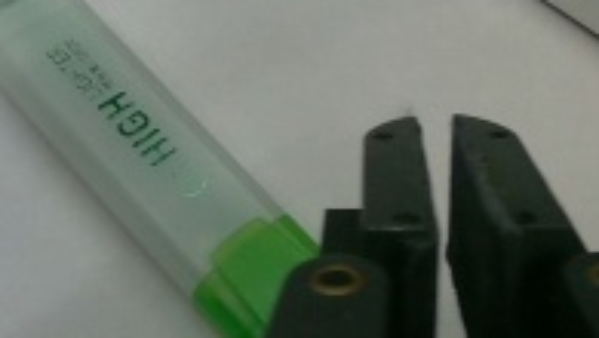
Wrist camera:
Depth reading at the point at (x=16, y=293)?
It's roughly 13.4 cm from the lens.

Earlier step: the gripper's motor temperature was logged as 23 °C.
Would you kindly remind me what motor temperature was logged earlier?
The motor temperature was logged as 23 °C.

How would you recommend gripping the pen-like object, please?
Gently, across the middle of its body

Depth order question: does the point at (x=308, y=1) come after the point at (x=231, y=336) going away from the camera? Write 1 for yes and 0 for no.
1

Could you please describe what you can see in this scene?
A highlighter with a translucent body and a green end lies diagonally on a pale surface. The two dark jaws of a gripper reach in from the lower right, with a small gap between them. Part of another item with a dark edge shows in the top right corner.

Estimate depth: the green highlighter at (x=139, y=152).
13.5 cm, roughly.

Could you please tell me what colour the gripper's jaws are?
Black or very dark grey

